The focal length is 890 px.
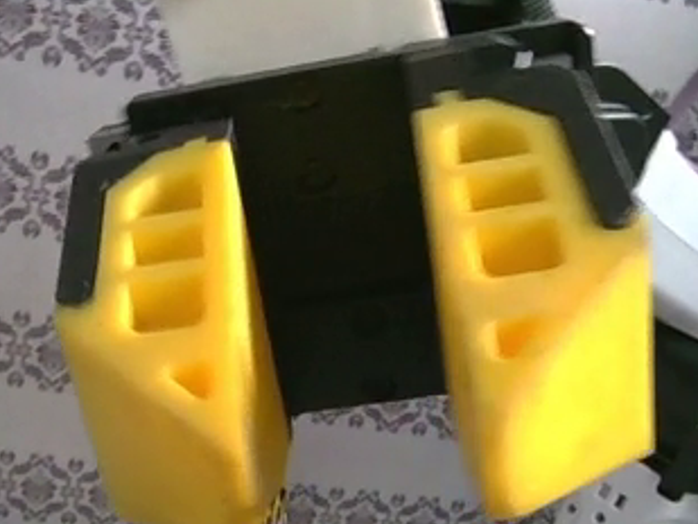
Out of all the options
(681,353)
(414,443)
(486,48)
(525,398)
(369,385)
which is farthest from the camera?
(414,443)

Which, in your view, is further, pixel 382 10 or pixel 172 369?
pixel 382 10

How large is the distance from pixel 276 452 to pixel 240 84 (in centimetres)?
6.9

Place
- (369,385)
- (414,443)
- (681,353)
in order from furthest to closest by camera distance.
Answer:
(414,443), (681,353), (369,385)

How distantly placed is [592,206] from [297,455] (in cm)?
70.3

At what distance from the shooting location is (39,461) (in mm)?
748

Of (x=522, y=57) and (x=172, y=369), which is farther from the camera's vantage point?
(x=522, y=57)

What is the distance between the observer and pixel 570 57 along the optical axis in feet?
0.568

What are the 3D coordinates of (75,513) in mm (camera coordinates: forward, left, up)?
(772, 246, -227)

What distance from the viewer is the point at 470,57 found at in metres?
0.151

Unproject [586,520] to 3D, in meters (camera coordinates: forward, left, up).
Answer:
(0.489, -0.127, -0.140)

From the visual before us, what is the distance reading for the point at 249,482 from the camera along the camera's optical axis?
100 mm

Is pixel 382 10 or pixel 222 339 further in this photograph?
pixel 382 10

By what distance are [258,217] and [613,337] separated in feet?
0.252

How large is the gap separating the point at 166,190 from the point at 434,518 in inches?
30.07

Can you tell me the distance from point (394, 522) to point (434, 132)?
29.65 inches

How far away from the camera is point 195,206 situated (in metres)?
0.137

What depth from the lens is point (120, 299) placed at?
11.6 cm

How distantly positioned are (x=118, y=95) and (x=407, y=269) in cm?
53.3

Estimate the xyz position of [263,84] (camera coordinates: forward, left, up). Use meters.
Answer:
(0.161, 0.016, 0.032)

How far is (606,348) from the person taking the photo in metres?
0.111

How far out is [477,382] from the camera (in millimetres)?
103

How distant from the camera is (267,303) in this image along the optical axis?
0.173m
